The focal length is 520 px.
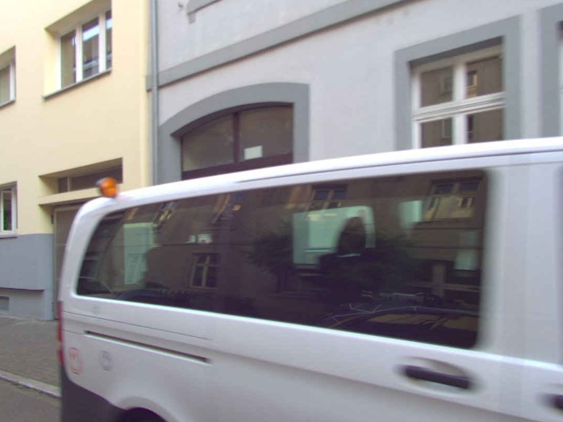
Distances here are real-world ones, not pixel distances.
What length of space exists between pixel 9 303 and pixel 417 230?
11590 mm

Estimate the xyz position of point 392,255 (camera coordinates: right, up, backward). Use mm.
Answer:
(380, -151, -1832)

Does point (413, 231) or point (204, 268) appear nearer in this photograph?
point (413, 231)

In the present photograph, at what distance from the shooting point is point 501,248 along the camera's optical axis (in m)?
1.67

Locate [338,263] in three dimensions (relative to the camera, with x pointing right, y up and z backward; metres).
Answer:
(0.21, -0.19, -1.94)

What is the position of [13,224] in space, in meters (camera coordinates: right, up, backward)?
(-6.16, -0.30, -11.51)

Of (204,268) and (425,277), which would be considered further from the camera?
(204,268)

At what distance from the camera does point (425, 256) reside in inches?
73.7

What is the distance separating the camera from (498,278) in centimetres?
179

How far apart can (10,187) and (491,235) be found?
39.6 ft

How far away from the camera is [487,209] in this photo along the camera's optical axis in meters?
1.71

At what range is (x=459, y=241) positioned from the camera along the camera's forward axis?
5.88 feet

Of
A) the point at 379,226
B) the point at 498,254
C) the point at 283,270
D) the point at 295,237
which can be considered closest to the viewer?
the point at 498,254

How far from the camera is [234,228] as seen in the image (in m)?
2.24

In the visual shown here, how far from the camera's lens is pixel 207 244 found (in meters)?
2.37

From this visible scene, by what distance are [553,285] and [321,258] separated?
30.2 inches

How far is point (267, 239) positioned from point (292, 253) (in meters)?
0.20

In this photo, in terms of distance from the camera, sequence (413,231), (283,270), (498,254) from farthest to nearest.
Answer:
(283,270)
(413,231)
(498,254)

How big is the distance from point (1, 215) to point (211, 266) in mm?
11707

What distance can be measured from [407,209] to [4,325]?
33.5ft

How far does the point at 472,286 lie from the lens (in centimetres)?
171

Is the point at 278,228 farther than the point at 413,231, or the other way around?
the point at 278,228

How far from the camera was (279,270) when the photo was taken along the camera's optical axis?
2097mm
